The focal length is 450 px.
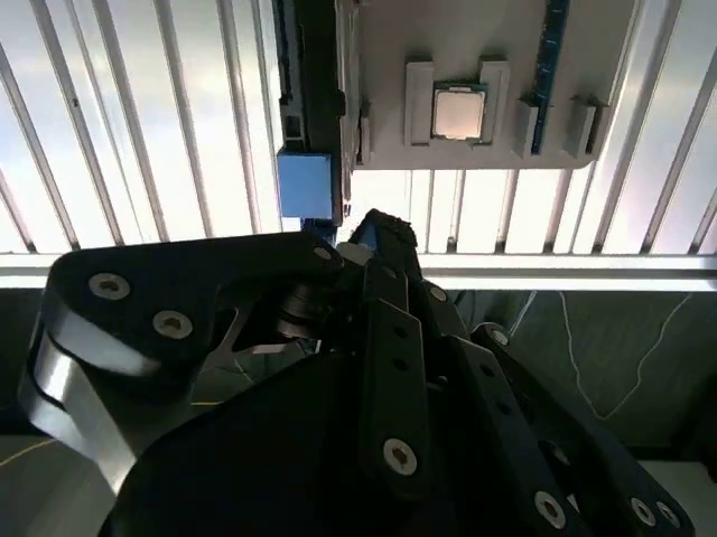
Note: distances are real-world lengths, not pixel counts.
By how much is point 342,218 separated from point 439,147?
0.158 m

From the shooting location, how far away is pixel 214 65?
300mm

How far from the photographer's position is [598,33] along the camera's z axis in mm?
274

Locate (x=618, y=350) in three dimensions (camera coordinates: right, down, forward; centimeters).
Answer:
(91.7, 29.4, 153.9)

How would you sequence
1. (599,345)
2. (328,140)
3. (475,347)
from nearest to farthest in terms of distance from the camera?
(475,347)
(328,140)
(599,345)

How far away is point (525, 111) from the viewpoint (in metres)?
0.283

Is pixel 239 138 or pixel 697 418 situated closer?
pixel 239 138

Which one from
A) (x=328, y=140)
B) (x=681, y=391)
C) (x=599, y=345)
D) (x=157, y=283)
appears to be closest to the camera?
(x=157, y=283)

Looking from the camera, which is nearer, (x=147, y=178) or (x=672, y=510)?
(x=672, y=510)

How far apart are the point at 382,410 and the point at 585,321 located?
1.600m

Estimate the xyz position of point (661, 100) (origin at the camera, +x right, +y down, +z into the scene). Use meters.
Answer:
(0.210, -0.115, 0.302)

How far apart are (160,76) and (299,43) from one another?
200mm

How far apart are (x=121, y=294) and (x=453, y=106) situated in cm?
26.6

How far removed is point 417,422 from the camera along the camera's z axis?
0.072 metres

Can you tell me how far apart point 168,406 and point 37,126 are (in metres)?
0.351

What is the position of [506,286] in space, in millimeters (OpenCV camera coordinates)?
(130, 18, 384)

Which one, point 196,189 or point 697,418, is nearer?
point 196,189

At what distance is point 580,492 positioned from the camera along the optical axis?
0.089 meters

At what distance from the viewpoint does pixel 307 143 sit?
6.60 inches

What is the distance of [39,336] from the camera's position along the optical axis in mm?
74

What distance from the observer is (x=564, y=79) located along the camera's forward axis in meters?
0.288

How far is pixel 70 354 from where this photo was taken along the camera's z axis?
0.070 m

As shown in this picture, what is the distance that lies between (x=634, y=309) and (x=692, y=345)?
0.297 meters
